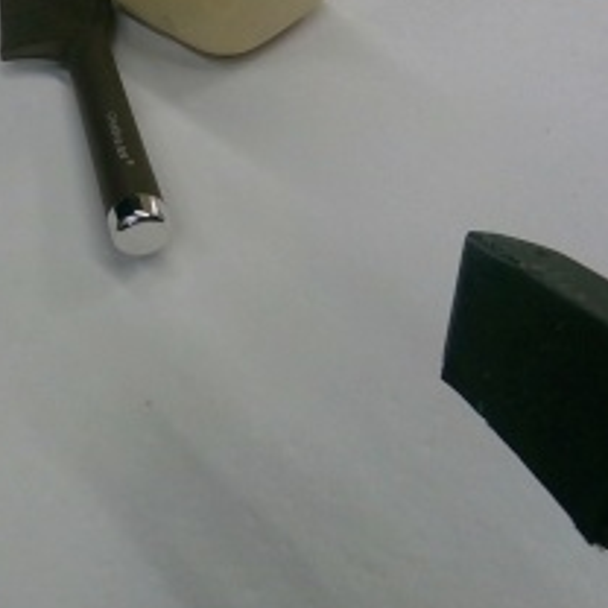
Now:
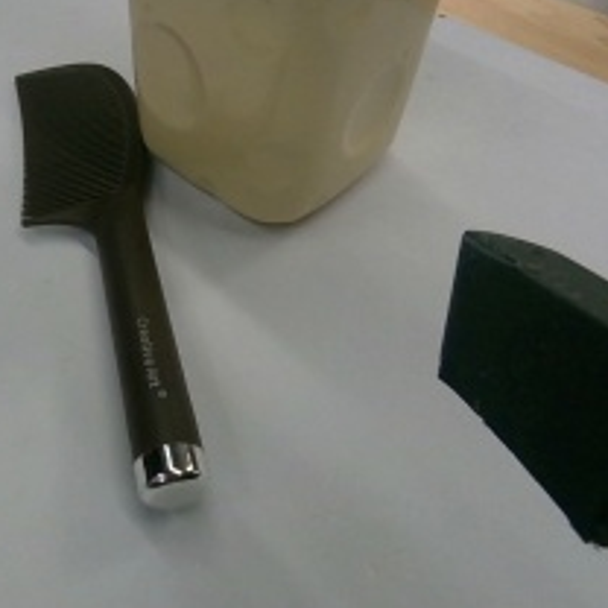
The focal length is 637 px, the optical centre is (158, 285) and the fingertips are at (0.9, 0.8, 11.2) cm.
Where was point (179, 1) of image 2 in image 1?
out of view
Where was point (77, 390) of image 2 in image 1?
[56, 181]
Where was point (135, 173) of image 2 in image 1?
[102, 18]
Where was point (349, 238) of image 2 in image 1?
[297, 72]
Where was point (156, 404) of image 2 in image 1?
[124, 170]
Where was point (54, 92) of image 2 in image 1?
out of view
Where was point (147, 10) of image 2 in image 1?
out of view
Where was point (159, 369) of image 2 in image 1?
[127, 146]
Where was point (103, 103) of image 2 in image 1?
out of view
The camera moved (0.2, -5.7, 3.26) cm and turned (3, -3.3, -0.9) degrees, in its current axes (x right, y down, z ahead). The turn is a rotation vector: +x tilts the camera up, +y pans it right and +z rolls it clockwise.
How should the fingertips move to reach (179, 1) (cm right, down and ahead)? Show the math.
Match in image 1: out of view, so can't triangulate
Depth by eye ≈ 18.7 cm
Right of the camera = (x - centre x) · depth / focal length = (179 - 158) · 18.7 / 637 = 0.6 cm
Down from the camera = (y - centre y) · depth / focal length = (1 - 285) · 18.7 / 637 = -8.3 cm
Offset = (right, down, depth) - fingertips = (0.6, -8.3, 18.7) - (0.9, 0.8, 11.2) = (-0.3, -9.1, 7.5) cm
Between the fingers? no
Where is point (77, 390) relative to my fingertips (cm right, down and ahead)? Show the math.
Match in image 1: (56, 181)
Lens distortion: small
Without the rotation = (56, 181) rotated by (-3, 3.3, 0.9) degrees = (95, 214)
Parallax in y = 214 - 390 = -176 px
Pixels from centre = 214 - 285 = -71 px
Depth = (focal length · move down - pixels from centre · move ahead) / parallax = (637 · (-5.7) - (-71) · 3.26) / (-176) = (-3630.9 - (-231.46)) / (-176) = -3399.44 / (-176) = 19.3 cm
Right of the camera = (x - centre x) · depth / focal length = (77 - 158) · 19.3 / 637 = -2.5 cm
Down from the camera = (y - centre y) · depth / focal length = (390 - 285) · 19.3 / 637 = 3.2 cm
Offset = (right, down, depth) - fingertips = (-2.5, 3.2, 19.3) - (0.9, 0.8, 11.2) = (-3.4, 2.4, 8.1) cm
Between the fingers? no
